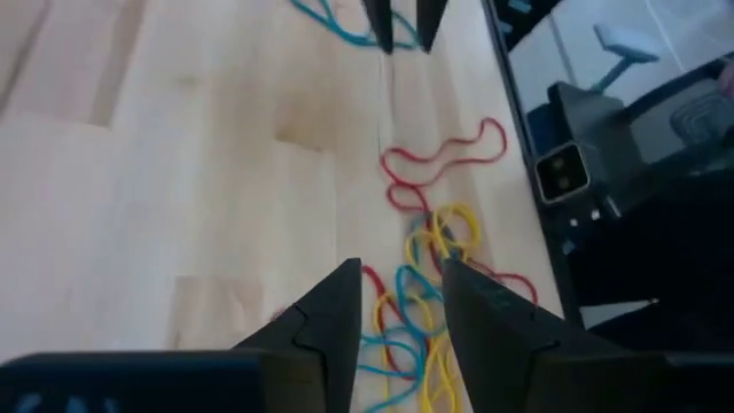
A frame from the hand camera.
### If you measured straight from the spot at pixel (x=127, y=129) to the spot at pixel (x=150, y=297) with a ruler, what would you get (cm)? Round it. Reply in plain English.
The distance is about 10 centimetres.

### Let me know the depth of the spot at pixel (x=282, y=288). Report lengths in cm. Round it. Reply in plain English.
Estimated at 21 centimetres.

### Find the real distance, not the image one, between the spot at pixel (x=282, y=288) and the spot at pixel (x=54, y=127). Report lengths in cm. Round it. Reply in plain English.
About 14 centimetres.

